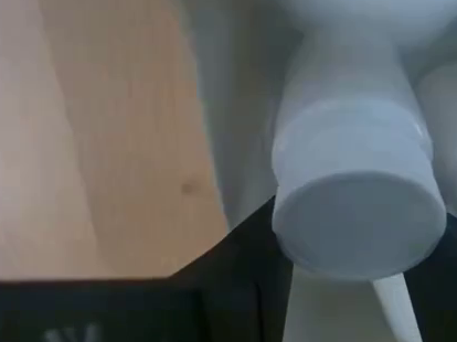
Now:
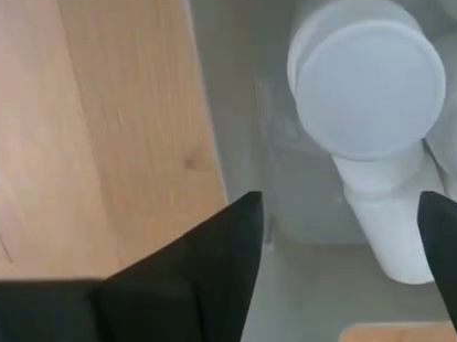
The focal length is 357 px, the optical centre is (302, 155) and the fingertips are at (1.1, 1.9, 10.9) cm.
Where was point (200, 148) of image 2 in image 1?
[199, 179]
